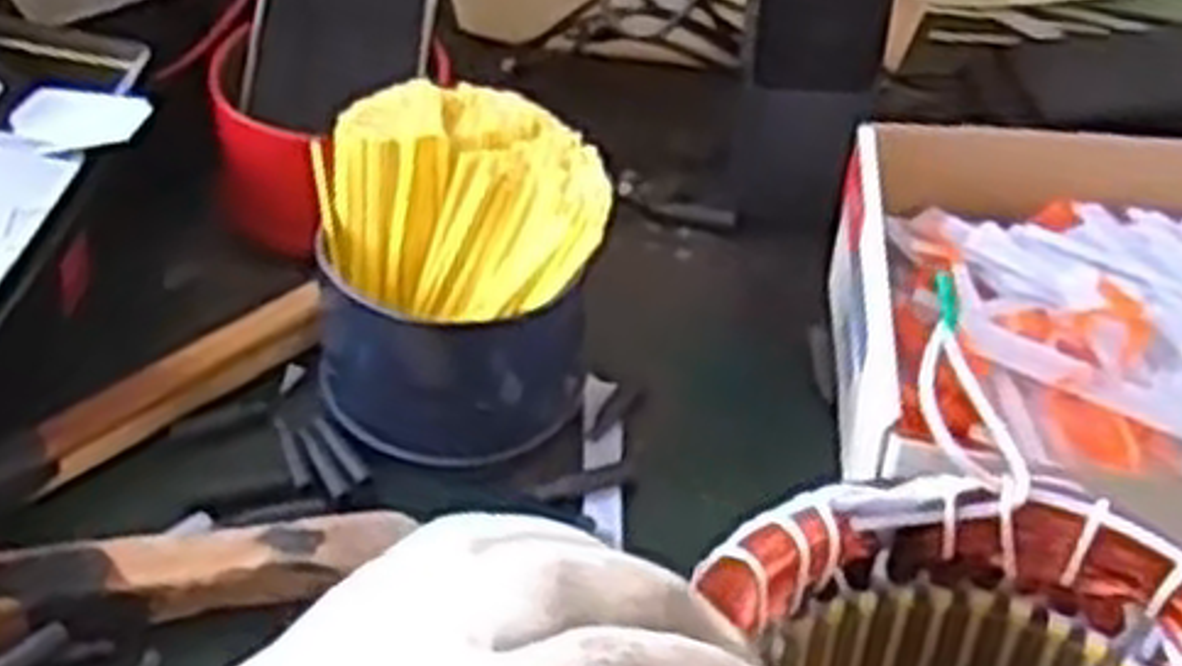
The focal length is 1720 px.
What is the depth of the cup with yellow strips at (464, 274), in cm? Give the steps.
Opposite edges: (462, 81), (462, 471)
True span ≈ 14.4 cm
Span in pixels = 471 − 81 = 390 px
Depth = focal length × true span / span in pixels = 1720 × 14.4 / 390 = 63.5 cm
